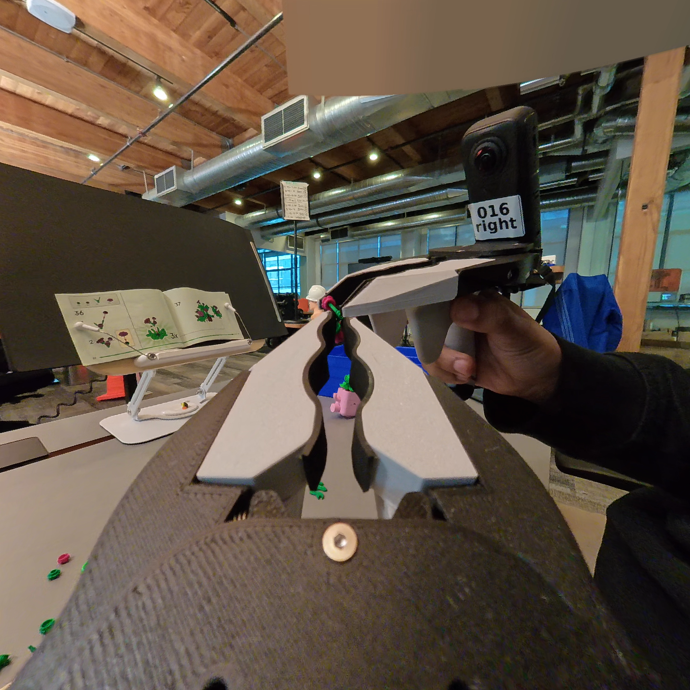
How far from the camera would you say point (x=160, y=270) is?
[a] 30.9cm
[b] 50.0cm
b
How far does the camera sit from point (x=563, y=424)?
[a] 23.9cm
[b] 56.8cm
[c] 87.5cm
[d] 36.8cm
a
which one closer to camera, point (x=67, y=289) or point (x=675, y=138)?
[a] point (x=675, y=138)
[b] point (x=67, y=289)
b
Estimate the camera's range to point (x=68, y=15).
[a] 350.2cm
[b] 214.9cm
b
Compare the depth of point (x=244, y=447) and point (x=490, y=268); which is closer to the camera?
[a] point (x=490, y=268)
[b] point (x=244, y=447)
b
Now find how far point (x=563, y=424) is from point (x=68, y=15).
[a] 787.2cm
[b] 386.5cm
b
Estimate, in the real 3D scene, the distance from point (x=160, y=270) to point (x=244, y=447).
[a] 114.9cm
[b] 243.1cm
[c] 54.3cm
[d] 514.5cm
c
